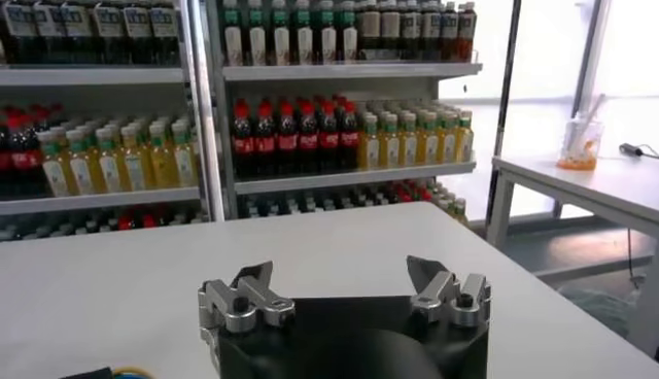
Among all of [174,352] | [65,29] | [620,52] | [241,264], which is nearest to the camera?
[174,352]

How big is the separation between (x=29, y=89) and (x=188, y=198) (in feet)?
2.41

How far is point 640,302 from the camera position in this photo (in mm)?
710

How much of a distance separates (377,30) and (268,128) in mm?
479

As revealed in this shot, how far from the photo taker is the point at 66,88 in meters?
1.21

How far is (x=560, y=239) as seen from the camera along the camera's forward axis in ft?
7.29

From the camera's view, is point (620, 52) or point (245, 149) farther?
point (620, 52)

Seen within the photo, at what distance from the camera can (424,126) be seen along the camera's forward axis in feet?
3.99

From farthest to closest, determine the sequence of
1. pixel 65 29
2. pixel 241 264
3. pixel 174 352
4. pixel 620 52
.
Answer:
pixel 620 52, pixel 65 29, pixel 241 264, pixel 174 352

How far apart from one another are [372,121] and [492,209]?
544 mm

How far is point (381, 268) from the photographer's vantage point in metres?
0.50

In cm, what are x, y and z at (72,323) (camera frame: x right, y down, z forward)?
(-30.3, 15.1, 39.3)

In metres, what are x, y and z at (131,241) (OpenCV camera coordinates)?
(-0.346, 0.082, 0.581)

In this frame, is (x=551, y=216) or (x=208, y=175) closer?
(x=208, y=175)

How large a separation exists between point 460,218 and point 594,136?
52.1 cm

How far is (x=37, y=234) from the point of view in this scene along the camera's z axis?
111.9 centimetres

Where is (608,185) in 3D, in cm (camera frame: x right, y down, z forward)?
(66.2, -1.9, 81.5)

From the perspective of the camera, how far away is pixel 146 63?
1.01m

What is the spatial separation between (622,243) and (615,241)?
0.04 meters

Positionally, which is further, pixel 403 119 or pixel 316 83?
pixel 316 83

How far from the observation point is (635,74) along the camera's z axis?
208.7cm

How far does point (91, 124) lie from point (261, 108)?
533mm

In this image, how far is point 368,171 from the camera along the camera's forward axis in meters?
1.19
